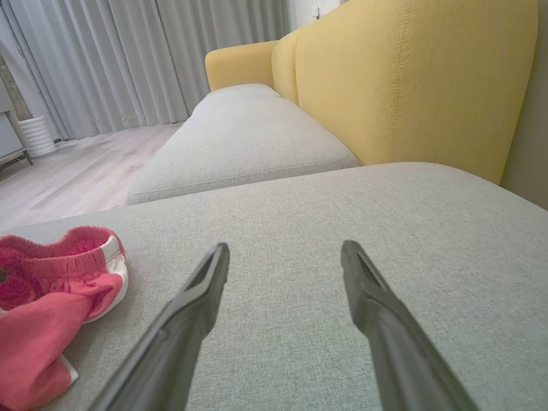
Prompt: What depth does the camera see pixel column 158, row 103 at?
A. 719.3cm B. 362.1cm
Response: B.

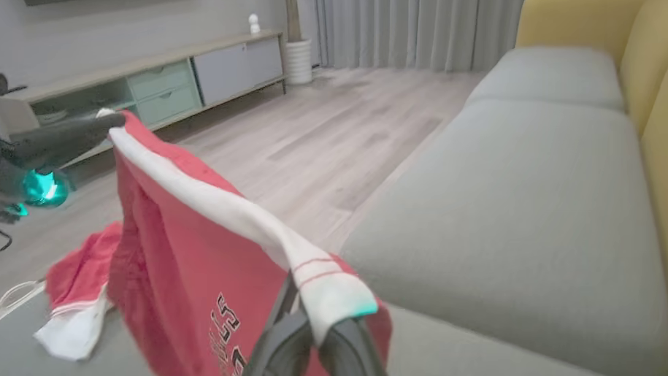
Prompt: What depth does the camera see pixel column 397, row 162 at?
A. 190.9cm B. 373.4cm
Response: A.

